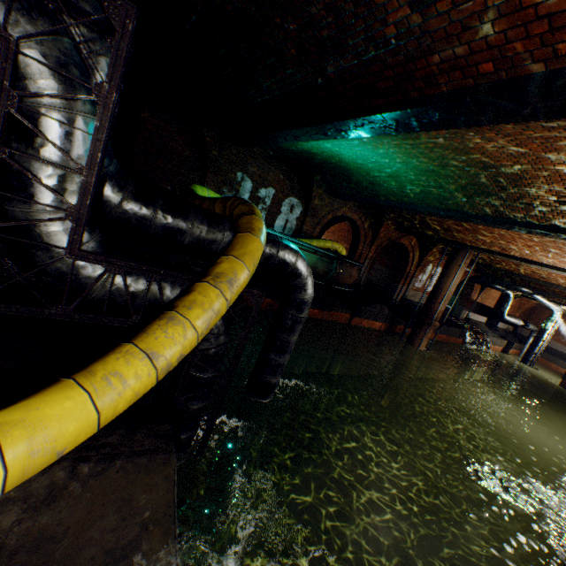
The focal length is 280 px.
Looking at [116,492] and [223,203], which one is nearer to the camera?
[116,492]

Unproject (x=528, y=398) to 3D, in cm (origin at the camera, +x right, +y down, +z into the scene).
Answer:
(2545, 1197, 2934)

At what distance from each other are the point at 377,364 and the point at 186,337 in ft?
57.4

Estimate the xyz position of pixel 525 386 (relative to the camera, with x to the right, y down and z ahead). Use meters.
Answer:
(26.34, 11.18, 30.70)

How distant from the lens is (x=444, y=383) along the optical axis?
22375mm

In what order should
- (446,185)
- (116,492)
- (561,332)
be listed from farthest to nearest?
(561,332) > (446,185) > (116,492)

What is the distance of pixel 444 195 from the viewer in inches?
297

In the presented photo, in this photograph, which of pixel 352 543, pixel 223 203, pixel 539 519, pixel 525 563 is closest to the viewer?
pixel 223 203

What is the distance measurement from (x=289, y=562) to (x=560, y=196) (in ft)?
33.2

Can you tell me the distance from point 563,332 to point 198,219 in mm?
41966

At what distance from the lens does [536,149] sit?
4270 millimetres

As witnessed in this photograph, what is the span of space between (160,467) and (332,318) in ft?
41.5

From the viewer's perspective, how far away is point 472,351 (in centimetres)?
2361

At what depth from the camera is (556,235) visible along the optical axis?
6.21 m

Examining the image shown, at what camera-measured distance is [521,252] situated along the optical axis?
10.3 metres

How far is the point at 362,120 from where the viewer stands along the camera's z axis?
448 cm

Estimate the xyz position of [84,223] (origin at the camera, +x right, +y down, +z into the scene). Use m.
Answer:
(-1.75, -0.53, 2.50)

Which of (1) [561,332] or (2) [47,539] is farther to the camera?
(1) [561,332]

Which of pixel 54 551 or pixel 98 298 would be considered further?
pixel 98 298

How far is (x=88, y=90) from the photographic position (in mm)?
2408

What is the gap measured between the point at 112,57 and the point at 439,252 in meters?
19.7

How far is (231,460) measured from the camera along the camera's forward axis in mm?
6223

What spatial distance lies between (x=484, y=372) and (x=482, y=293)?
7.87 metres
